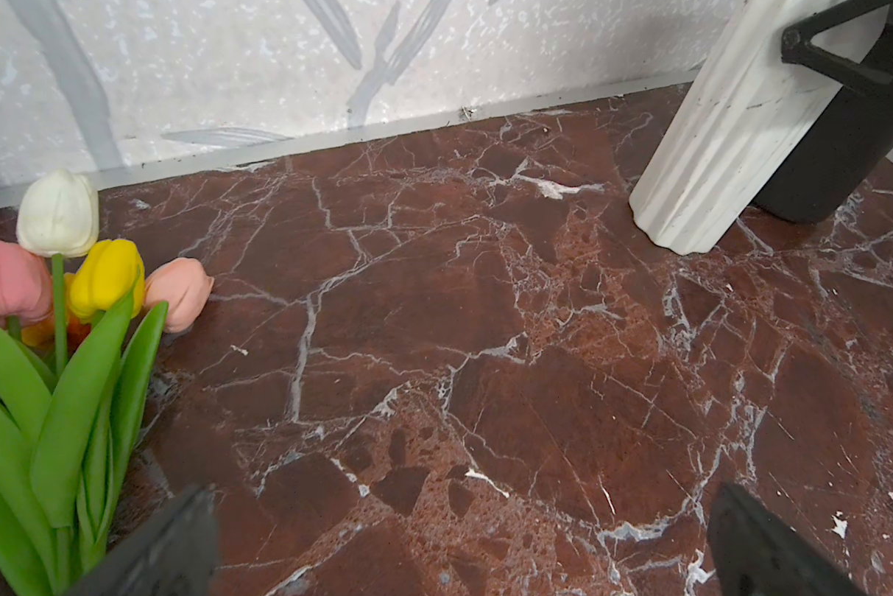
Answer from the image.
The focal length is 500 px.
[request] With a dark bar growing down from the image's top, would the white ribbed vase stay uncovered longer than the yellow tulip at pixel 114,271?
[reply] no
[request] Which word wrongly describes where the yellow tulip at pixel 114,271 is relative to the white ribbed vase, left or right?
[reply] right
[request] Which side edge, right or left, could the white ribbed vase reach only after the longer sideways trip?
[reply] left
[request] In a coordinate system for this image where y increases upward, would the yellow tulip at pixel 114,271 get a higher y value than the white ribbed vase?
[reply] no
